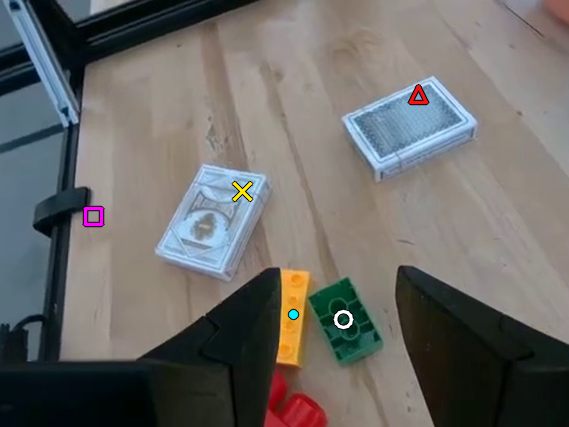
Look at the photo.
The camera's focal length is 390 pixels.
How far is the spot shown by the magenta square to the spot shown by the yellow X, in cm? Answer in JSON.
{"value_cm": 16}
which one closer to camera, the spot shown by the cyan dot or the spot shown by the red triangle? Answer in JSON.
{"value": "spot shown by the cyan dot"}
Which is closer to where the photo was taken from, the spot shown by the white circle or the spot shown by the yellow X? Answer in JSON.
{"value": "spot shown by the white circle"}
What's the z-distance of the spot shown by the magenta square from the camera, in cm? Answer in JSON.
{"value_cm": 37}
